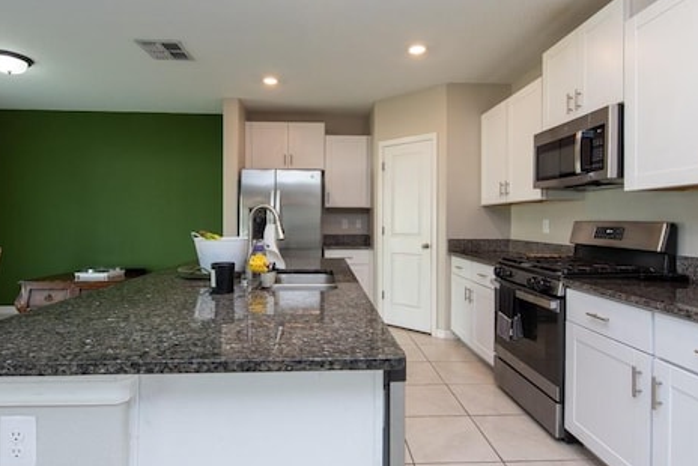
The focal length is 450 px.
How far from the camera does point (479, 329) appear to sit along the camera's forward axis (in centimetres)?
359

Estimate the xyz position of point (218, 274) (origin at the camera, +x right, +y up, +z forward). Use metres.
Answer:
(-0.50, -0.16, 1.72)

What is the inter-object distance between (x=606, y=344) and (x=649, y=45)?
1353 millimetres

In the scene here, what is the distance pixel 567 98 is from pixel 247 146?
3398mm

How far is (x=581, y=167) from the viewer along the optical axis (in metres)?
2.49

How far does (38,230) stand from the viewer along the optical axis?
207 inches

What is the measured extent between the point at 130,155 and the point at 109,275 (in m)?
1.54

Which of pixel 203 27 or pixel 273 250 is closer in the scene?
pixel 273 250

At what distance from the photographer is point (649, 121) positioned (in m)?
2.09

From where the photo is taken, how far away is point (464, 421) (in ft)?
8.61

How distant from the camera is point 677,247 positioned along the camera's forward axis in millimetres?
2326

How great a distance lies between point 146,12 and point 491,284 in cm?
295

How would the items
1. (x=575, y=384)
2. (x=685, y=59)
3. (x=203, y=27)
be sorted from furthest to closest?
1. (x=203, y=27)
2. (x=575, y=384)
3. (x=685, y=59)

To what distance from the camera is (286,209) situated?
15.6ft

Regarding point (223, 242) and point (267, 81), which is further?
point (267, 81)

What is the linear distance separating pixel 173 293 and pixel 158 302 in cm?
18

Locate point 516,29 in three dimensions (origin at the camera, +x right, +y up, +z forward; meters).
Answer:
(1.14, 1.39, 3.09)

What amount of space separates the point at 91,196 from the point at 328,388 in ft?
17.4

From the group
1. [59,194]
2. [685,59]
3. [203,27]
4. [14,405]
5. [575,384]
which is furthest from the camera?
[59,194]

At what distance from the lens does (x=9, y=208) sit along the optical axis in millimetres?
5226

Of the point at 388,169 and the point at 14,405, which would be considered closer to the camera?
the point at 14,405

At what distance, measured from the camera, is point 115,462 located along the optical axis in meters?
0.96

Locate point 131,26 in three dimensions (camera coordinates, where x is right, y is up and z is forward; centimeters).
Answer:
(-146, 139, 295)
